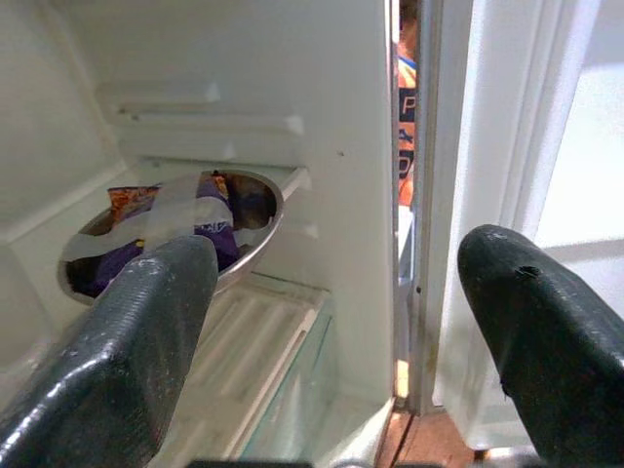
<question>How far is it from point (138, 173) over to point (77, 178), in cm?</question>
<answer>Approximately 7.0 centimetres</answer>
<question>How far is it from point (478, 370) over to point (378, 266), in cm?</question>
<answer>Approximately 15.8 centimetres</answer>
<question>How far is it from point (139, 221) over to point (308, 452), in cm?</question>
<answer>Approximately 46.0 centimetres</answer>
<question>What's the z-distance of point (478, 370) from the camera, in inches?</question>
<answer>Approximately 17.1 inches</answer>
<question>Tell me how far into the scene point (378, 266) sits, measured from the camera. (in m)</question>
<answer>Approximately 0.466 metres</answer>
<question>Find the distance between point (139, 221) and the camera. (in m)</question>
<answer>Approximately 0.293 metres</answer>
